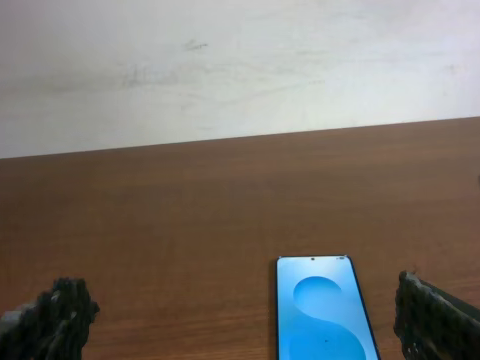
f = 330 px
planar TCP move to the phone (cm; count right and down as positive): (6.4, 14.8)
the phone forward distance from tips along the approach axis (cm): 11.7
